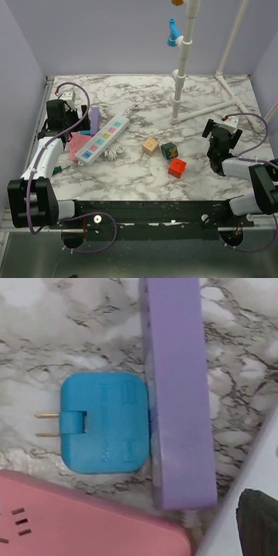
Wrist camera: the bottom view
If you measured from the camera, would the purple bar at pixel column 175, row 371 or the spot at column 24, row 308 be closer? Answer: the purple bar at pixel column 175, row 371
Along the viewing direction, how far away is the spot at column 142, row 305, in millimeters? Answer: around 274mm
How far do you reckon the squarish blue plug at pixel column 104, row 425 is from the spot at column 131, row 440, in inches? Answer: around 0.8in
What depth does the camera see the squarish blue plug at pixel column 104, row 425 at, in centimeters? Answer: around 26.4cm
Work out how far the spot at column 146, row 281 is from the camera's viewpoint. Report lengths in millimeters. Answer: around 251mm
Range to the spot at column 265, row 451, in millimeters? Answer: around 237mm
